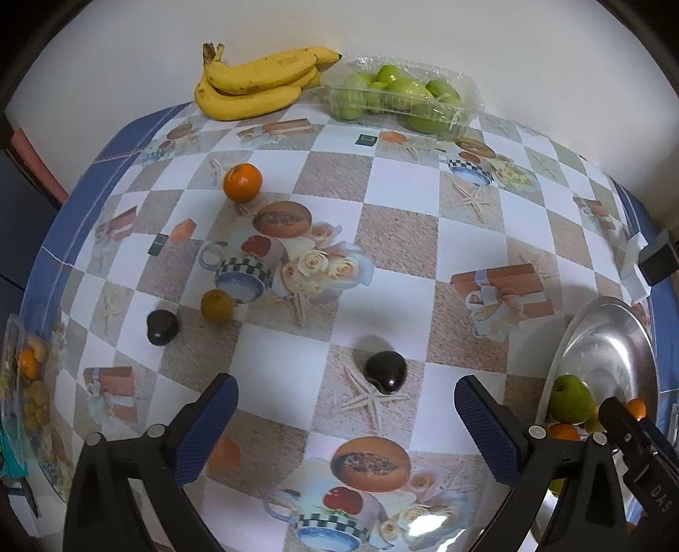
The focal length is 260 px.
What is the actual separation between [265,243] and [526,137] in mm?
391

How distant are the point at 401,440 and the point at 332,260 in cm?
13.9

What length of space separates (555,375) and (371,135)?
0.948ft

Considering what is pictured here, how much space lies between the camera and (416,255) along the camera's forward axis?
197 mm

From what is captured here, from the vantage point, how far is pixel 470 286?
0.610ft

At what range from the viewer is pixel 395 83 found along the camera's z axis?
0.22 meters

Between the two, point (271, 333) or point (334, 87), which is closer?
point (271, 333)

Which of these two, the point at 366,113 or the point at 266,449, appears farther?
the point at 366,113

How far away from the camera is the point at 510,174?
0.23 m

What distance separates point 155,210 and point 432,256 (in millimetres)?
296

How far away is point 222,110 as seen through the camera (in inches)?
10.44

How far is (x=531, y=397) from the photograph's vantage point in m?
0.15

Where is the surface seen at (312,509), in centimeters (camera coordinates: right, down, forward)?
(-2.1, 14.2, 13.3)

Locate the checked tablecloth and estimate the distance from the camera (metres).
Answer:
(408, 187), 0.221 metres

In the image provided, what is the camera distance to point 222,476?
0.14 m

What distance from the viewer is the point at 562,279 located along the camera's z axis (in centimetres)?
18.6

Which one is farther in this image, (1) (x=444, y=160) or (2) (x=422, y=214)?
(1) (x=444, y=160)

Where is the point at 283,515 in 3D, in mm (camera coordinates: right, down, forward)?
(-42, 150, 131)
